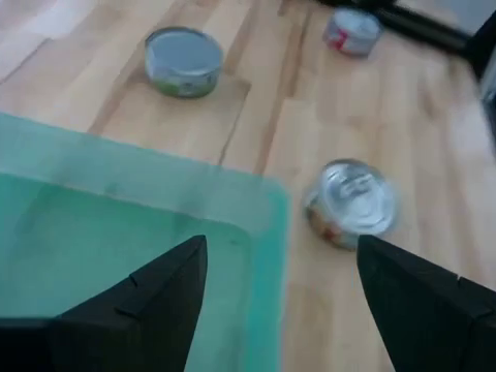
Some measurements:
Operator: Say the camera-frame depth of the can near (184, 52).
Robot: Roughly 368 mm
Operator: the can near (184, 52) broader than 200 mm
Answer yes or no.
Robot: No
